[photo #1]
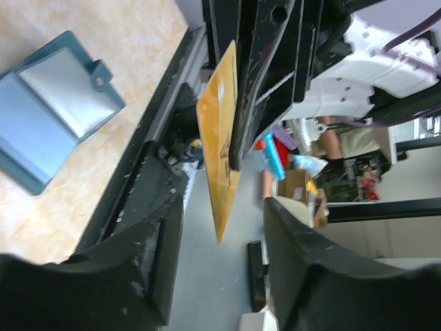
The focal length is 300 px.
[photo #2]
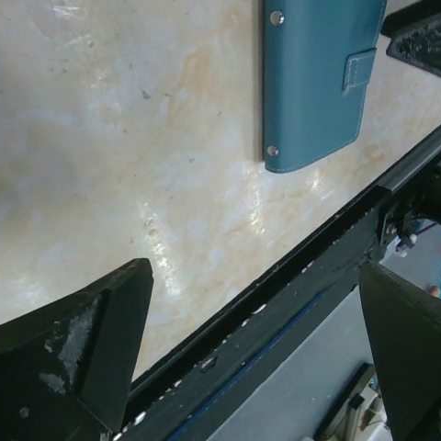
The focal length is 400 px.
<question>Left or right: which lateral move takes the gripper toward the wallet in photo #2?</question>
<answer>right</answer>
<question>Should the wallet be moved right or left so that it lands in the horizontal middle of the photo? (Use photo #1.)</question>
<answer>right</answer>
